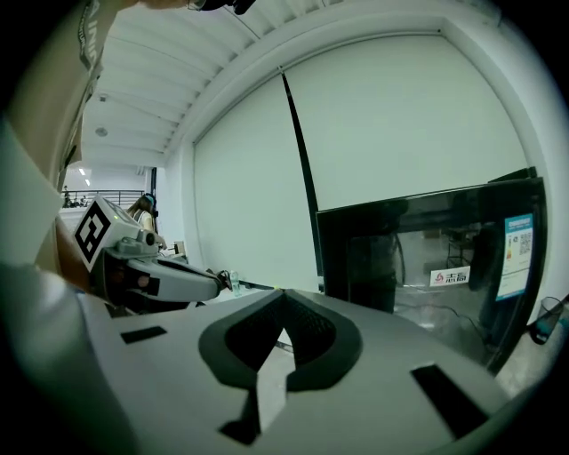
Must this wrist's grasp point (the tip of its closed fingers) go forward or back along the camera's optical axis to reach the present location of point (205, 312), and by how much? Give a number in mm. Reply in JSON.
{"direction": "back", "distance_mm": 47}

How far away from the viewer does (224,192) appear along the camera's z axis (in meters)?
1.355

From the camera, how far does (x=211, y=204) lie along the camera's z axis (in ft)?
4.969

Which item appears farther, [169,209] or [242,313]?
[169,209]

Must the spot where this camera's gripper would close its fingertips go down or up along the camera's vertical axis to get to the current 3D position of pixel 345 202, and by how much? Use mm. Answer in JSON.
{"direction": "up", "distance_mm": 195}

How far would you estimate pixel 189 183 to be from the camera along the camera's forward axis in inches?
67.93

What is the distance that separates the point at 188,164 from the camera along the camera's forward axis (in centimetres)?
171.3

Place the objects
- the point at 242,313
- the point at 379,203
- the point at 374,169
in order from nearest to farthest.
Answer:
the point at 242,313 → the point at 379,203 → the point at 374,169

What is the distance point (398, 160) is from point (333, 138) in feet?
1.449

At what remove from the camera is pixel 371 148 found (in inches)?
26.77

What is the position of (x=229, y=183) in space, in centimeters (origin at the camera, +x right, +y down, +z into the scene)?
(-57.3, -42.6, 130.7)

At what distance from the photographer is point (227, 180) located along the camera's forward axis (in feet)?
4.351

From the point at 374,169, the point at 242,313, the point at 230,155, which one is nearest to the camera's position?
the point at 242,313

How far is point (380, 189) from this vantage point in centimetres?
68.0

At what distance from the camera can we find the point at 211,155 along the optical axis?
150.5 cm

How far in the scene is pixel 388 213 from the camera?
0.137 metres

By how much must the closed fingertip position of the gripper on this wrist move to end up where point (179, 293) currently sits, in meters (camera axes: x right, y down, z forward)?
(-0.101, 0.018, 0.000)

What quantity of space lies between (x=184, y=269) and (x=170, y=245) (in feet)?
9.182

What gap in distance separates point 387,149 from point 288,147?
0.680m

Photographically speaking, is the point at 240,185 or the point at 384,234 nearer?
the point at 384,234

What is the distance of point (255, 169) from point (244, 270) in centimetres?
95.8

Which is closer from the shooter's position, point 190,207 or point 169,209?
point 190,207

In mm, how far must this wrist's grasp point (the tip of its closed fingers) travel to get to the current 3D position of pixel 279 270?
989

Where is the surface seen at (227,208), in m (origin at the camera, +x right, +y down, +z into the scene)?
(-0.607, -0.169, 1.341)

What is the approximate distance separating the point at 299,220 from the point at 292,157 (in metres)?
0.470

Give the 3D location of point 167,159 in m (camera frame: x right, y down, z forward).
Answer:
(-2.433, -1.348, 2.095)

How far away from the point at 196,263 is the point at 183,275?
78.44 inches
